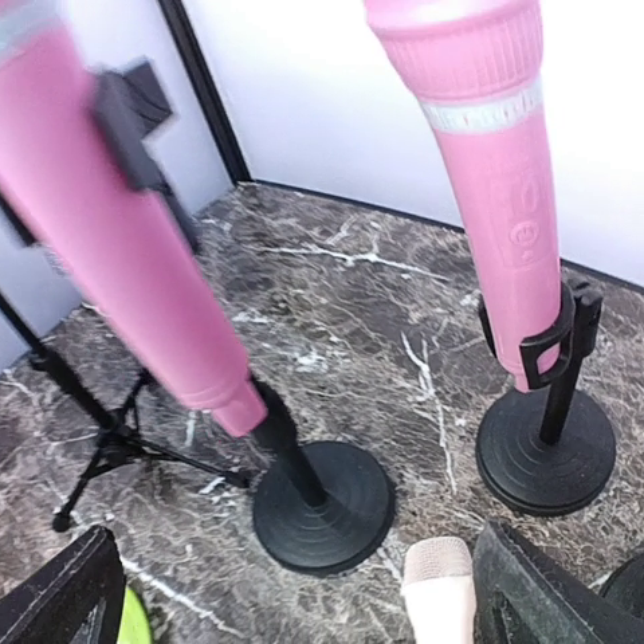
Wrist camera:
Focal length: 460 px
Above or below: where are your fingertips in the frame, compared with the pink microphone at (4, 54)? Below.
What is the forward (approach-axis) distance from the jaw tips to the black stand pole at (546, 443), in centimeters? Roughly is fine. About 16 cm.
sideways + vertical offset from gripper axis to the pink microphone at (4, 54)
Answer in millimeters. 59 mm left, 106 mm up.
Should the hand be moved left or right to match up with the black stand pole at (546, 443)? Right.
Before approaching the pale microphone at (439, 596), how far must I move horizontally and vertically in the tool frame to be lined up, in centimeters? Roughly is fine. 8 cm right, 15 cm down.
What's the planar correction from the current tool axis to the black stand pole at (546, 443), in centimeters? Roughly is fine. 18 cm right, 12 cm down.
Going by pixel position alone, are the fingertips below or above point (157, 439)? Below.
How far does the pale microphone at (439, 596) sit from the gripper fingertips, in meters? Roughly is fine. About 0.19 m.
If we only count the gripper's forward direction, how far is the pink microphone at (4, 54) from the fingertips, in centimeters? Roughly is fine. About 2 cm.
